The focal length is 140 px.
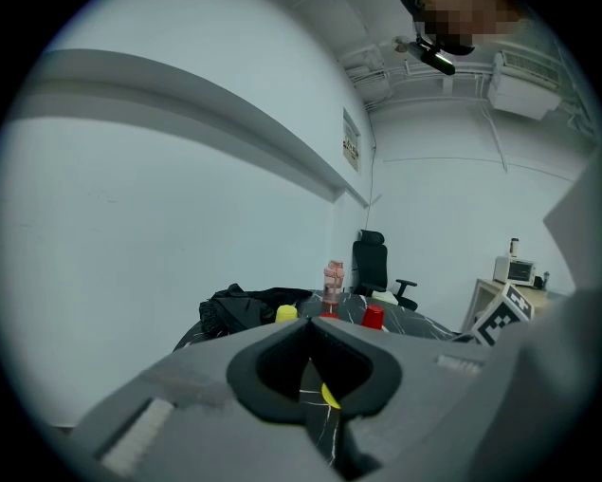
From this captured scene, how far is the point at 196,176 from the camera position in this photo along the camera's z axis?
451 millimetres

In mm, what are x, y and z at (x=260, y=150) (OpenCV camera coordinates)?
(-210, -465, 650)

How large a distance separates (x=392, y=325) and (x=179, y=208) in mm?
841

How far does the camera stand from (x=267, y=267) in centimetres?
76.6

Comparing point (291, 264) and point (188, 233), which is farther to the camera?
point (291, 264)

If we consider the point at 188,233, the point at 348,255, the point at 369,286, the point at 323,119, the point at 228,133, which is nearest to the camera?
the point at 188,233

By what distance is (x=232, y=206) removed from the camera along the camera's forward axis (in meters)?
0.58

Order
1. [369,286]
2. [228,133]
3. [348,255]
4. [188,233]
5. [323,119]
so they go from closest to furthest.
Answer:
1. [188,233]
2. [228,133]
3. [323,119]
4. [369,286]
5. [348,255]

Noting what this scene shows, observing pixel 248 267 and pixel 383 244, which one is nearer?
pixel 248 267

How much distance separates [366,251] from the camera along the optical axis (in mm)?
1476

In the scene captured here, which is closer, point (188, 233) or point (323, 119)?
point (188, 233)

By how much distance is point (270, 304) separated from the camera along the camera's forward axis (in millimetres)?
416

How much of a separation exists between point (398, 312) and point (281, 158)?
965mm

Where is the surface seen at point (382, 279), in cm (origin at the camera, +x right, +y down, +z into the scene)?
(92.8, 43.6, 145.7)

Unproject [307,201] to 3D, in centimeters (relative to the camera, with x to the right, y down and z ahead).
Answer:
(4.6, -27.8, 98.5)

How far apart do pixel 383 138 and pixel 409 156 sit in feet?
1.54

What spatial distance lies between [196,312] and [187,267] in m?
0.20

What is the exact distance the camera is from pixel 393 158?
1521 millimetres

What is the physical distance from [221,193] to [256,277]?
0.44 metres

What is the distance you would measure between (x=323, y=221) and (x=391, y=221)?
98.3 centimetres

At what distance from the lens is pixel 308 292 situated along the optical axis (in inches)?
24.85

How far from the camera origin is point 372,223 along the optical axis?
1700 mm

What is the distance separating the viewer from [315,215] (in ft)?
3.52
